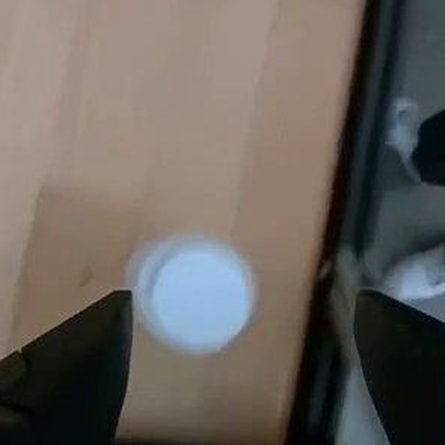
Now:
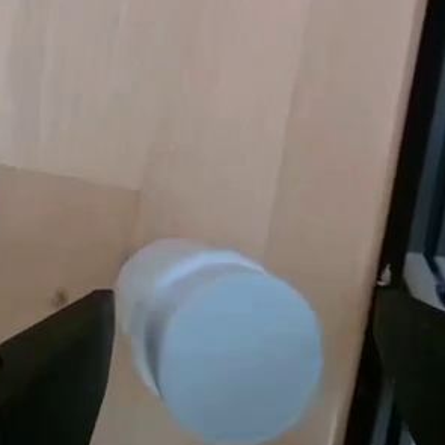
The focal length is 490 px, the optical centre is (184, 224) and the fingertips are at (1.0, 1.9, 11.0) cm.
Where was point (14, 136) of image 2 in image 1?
[57, 164]
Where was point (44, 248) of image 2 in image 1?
[76, 240]
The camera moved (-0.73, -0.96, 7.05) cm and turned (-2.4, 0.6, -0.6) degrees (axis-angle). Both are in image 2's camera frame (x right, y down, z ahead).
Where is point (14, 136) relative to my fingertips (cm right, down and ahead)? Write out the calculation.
Match in image 1: (57, 164)
Lens distortion: small
Corrected for the turn = (57, 164) rotated by (2.4, -0.6, 0.6) degrees = (51, 141)
Disparity in x = 51 − 14 = 37 px
Pixels from centre = 51 − 184 = -133 px
Depth = (focal length × move right − pixels from centre × move ahead) ÷ disparity = (490 × (-0.73) − (-133) × 7.05) ÷ 37 = (-357.7 − (-937.65)) ÷ 37 = 579.95 ÷ 37 = 15.7 cm
Right of the camera = (x − centre x) × depth ÷ focal length = (14 − 184) × 15.7 ÷ 490 = -5.4 cm
Down from the camera = (y − centre y) × depth ÷ focal length = (136 − 224) × 15.7 ÷ 490 = -2.8 cm
Offset = (right, down, depth) − fingertips = (-5.4, -2.8, 15.7) − (1.0, 1.9, 11.0) = (-6.4, -4.7, 4.7) cm
Would the fingertips close on that exact spot? no
